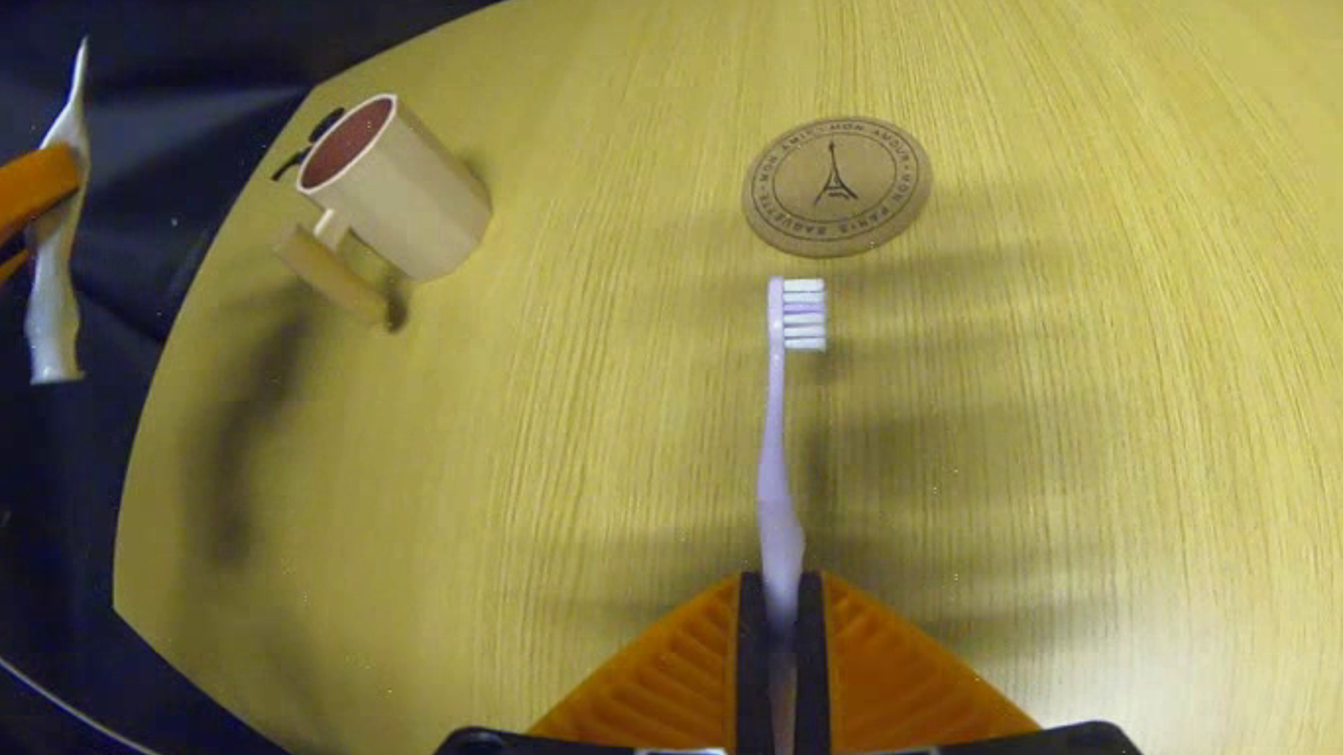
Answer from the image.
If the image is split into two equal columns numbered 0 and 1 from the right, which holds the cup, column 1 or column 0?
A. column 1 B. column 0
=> A
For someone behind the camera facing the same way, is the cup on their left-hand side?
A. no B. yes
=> B
